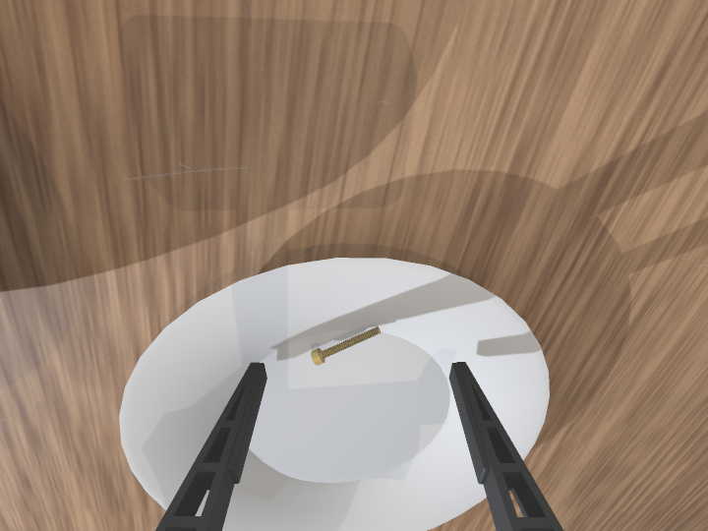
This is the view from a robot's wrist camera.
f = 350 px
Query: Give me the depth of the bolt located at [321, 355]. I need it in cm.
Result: ~12.5 cm
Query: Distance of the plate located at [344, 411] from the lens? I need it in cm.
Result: ~15.0 cm
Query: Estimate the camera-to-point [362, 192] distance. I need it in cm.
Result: ~11.1 cm
